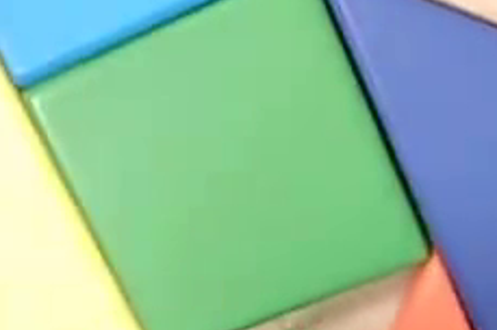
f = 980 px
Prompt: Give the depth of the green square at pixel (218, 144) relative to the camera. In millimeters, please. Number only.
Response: 116

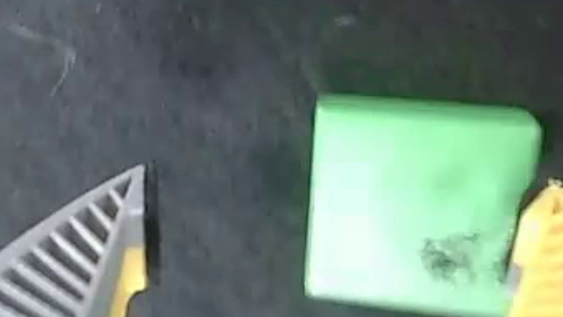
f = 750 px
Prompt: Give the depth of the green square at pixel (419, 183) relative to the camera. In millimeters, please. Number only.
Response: 126

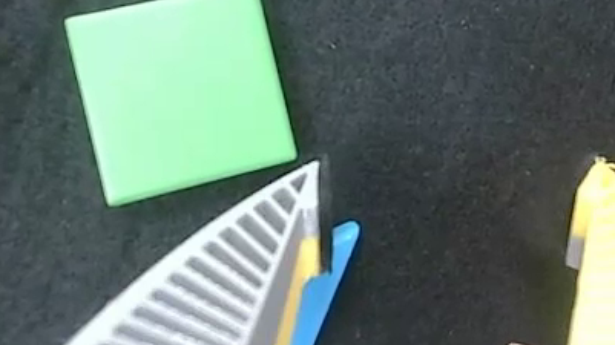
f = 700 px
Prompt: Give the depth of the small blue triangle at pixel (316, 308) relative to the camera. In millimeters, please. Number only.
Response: 130

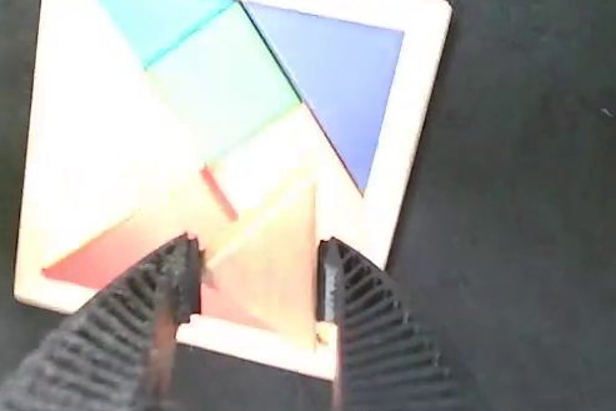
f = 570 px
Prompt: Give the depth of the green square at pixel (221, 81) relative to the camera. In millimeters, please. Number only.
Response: 178

